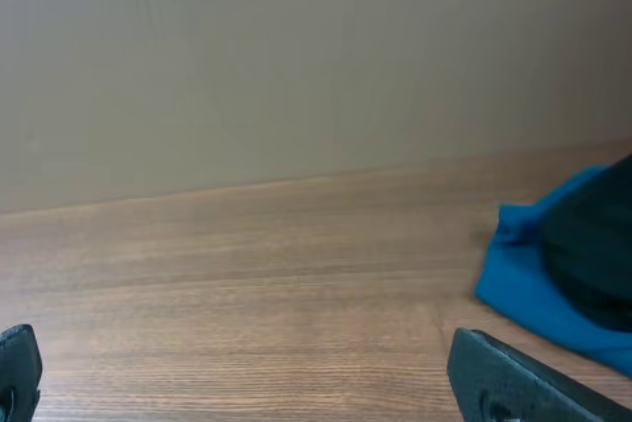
Question: How far does the hand need to go straight ahead to be even with the blue cloth at (516, 290)?
1: 11 cm
2: 21 cm
Answer: 2

Question: The gripper needs to line up with the blue cloth at (516, 290); what side-to-side move does that take?
1: left by 21 cm
2: right by 21 cm
Answer: 2

